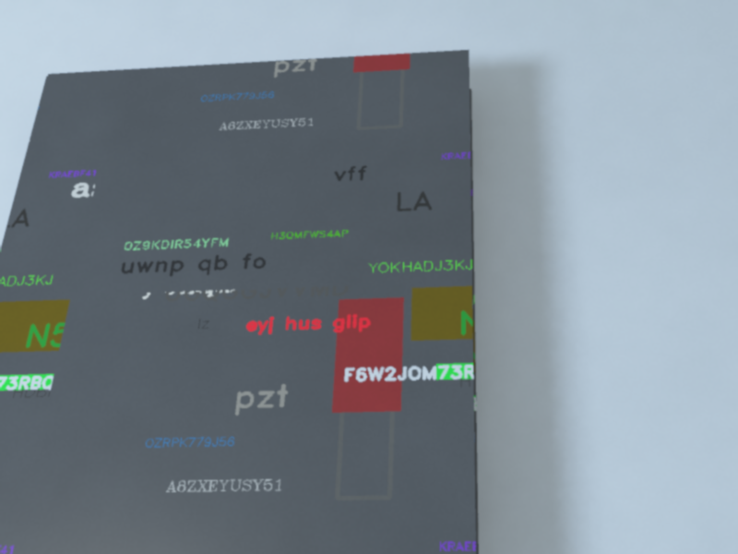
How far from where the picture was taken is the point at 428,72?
364mm

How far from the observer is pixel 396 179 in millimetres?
341

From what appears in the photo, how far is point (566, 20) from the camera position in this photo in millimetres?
396

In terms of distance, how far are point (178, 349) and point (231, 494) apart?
4.6cm

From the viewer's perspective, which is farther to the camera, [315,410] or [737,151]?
[737,151]

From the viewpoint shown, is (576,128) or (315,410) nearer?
(315,410)

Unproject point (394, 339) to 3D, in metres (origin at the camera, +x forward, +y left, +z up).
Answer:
(0.310, -0.007, -0.016)

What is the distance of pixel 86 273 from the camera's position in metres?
0.335

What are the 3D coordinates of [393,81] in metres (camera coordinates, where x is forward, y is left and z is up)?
(0.364, -0.008, 0.061)

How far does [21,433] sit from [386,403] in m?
0.096

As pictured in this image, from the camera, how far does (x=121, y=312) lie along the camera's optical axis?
1.069ft

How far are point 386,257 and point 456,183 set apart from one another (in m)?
0.032

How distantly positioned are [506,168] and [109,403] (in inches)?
5.52

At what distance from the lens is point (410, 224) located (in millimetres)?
331

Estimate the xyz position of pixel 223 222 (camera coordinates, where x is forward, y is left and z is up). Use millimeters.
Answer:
(340, 42, 16)

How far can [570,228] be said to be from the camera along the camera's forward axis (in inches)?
13.66

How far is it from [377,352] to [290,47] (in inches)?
5.53

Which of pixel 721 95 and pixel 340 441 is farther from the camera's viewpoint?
pixel 721 95

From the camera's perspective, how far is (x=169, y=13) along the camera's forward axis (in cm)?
42.1

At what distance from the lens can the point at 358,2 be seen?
0.413 meters

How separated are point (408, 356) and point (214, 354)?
0.172 feet
